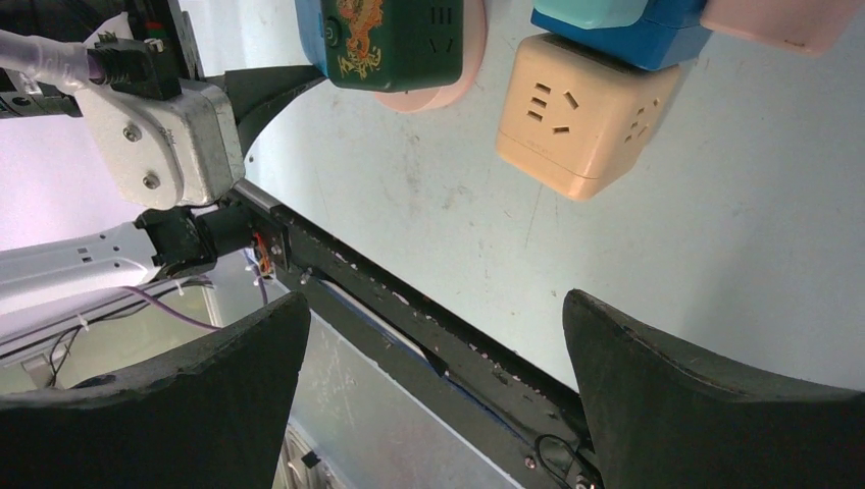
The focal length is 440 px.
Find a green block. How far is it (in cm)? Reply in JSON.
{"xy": [392, 38], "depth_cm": 20.8}
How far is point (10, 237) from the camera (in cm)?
67.8
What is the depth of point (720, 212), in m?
0.214
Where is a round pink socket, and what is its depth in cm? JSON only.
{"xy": [415, 101], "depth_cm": 29.1}
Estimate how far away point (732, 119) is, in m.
0.198
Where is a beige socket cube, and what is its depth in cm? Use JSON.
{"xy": [583, 102], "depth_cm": 17.6}
